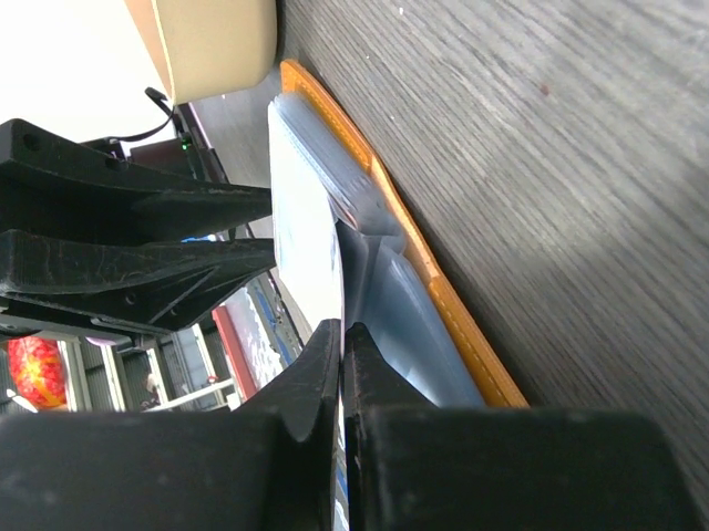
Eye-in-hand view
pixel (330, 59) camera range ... 149 mm
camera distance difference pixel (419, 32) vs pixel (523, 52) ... 24 mm
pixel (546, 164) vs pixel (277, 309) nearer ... pixel (546, 164)
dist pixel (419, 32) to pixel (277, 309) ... 298 mm
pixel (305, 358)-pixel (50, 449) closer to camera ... pixel (50, 449)
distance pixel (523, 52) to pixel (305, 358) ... 73 mm
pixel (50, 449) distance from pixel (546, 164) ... 79 mm
